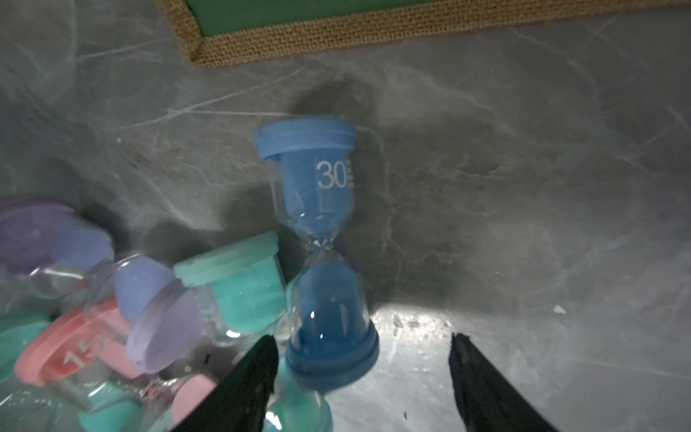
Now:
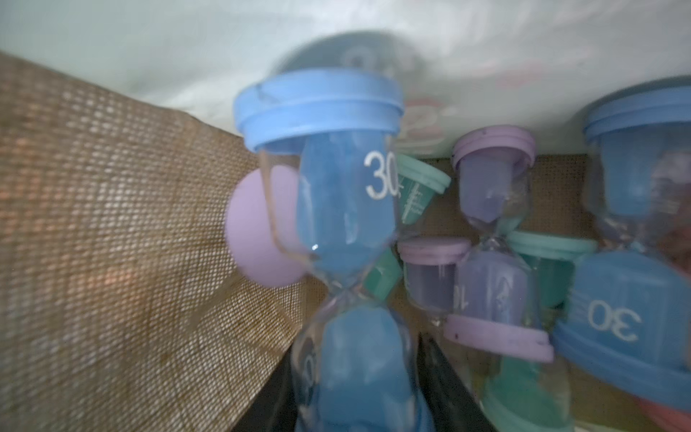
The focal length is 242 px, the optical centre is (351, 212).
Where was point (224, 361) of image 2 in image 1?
out of view
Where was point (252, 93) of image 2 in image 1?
moved
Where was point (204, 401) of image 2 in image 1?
out of view
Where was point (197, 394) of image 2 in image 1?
out of view
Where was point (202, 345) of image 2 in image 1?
out of view
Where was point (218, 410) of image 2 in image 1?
out of view
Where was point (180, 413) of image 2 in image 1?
out of view
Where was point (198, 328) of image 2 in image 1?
out of view
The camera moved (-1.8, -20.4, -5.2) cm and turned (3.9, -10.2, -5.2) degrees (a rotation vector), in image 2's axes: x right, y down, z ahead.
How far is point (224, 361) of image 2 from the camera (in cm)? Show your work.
Match in image 1: out of view, so can't triangulate
Depth by eye ≈ 11.6 cm
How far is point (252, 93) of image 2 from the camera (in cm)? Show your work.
Match in image 1: it moved, so can't triangulate
Depth by eye ≈ 5.4 cm
